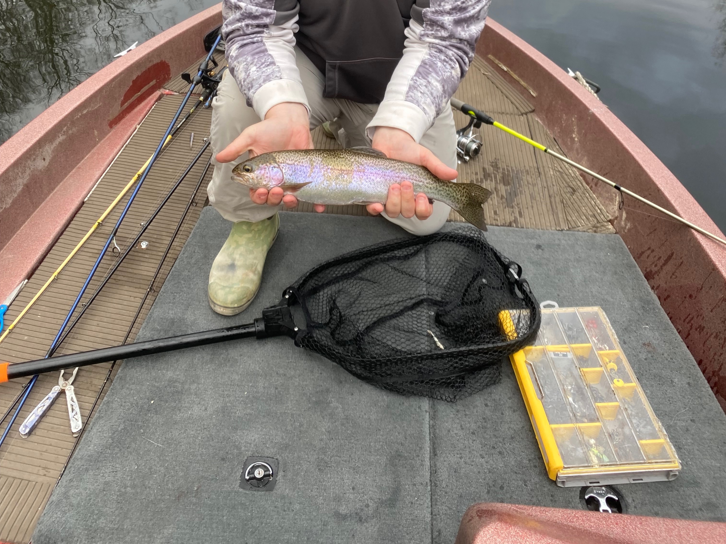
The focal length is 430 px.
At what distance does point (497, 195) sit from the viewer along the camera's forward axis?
3.39 meters

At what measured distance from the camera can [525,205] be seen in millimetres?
3323

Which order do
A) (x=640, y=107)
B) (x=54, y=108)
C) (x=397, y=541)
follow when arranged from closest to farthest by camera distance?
(x=397, y=541), (x=54, y=108), (x=640, y=107)

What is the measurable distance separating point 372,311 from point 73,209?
7.13ft

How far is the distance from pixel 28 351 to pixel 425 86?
247 cm

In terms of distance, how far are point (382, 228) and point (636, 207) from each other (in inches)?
68.0

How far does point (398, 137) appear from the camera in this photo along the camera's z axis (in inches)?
88.5

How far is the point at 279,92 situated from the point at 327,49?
53cm

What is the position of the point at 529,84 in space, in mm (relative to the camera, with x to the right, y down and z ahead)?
(1696, -1912, 4430)

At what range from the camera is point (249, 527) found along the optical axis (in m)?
1.73

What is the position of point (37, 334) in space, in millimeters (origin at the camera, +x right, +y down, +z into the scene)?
(-1736, 332, 2320)

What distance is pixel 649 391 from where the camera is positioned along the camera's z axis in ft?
7.28

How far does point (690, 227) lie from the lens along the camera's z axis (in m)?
2.50

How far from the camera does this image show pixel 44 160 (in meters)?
2.88

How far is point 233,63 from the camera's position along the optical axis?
92.5 inches

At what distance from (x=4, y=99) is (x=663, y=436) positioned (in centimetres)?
844

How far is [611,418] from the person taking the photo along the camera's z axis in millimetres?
1947

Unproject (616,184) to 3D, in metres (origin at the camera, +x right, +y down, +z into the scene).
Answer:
(1.72, -0.60, 2.96)

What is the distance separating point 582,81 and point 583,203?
2.02 m

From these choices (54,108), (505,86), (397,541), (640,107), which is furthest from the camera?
(640,107)

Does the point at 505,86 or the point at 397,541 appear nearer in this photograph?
the point at 397,541

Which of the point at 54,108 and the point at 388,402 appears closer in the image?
the point at 388,402

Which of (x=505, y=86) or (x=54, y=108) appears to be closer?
(x=54, y=108)
